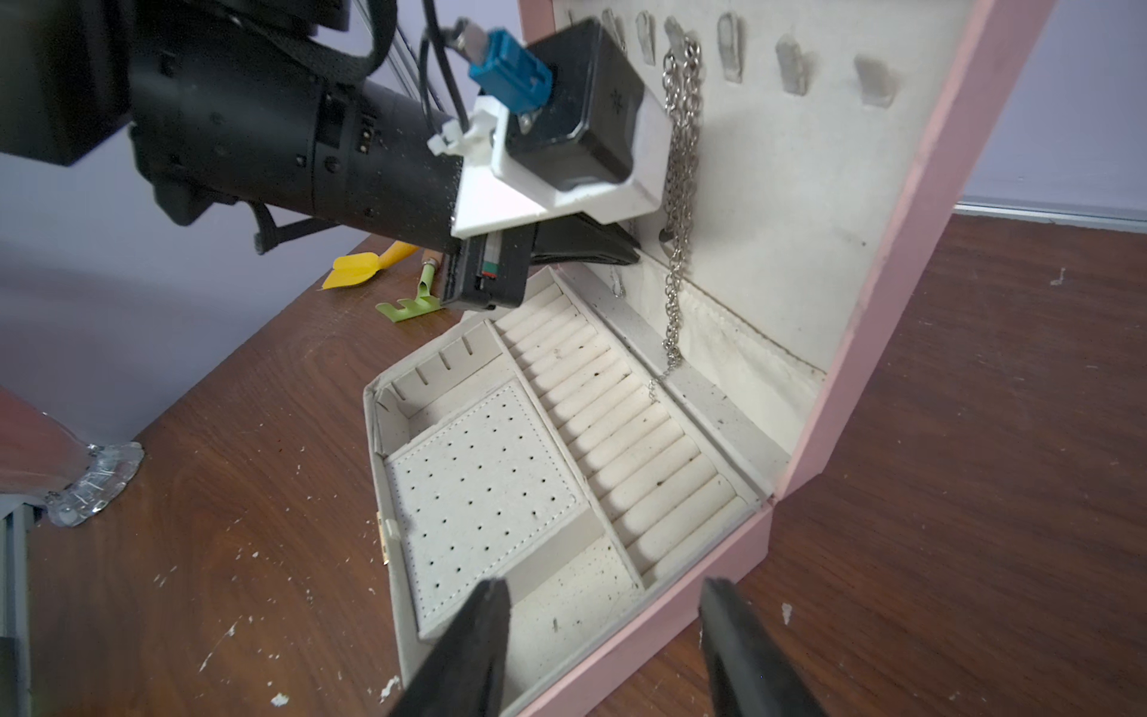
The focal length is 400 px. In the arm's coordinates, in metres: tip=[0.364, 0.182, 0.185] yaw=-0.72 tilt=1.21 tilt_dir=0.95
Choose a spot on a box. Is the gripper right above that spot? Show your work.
Box: at (830, 175)
Spot straight below the gripper: (669, 679)
Gap right in the image: about 0.089 m
Gap up in the image: about 0.106 m
Image right, in the arm's axes = (cos(yaw), sin(yaw)) = (cos(-0.72), sin(-0.72)) = (0.752, -0.659)
Image up, in the arm's axes = (-sin(yaw), cos(yaw)) = (0.659, 0.752)
Move = gap right * image right + gap up * image up = 0.089 * (0.752, -0.659) + 0.106 * (0.659, 0.752) = (0.137, 0.021) m
Target = tip + move = (0.364, 0.182) + (0.137, 0.021) = (0.501, 0.203) m
Distance to move = sqrt(0.137^2 + 0.021^2) = 0.139 m
Lined up (within 0.02 m)? 0.139 >= 0.02, so no
